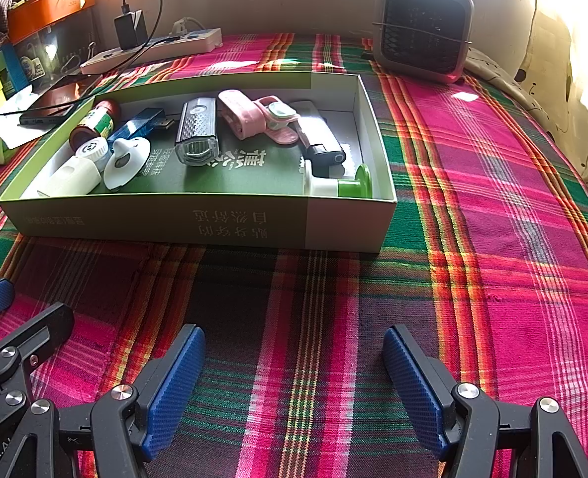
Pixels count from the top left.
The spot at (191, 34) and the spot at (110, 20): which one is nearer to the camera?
the spot at (191, 34)
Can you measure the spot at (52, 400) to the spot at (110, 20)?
0.748 m
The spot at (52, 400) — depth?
0.093 m
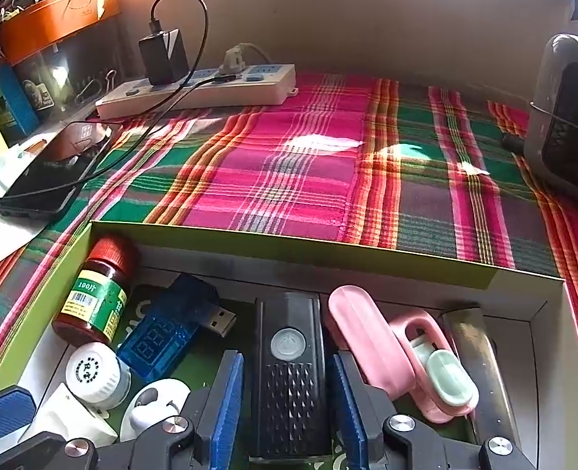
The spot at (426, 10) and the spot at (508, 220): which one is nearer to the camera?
the spot at (508, 220)
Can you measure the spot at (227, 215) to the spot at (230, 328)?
0.081 m
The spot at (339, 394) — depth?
0.094 m
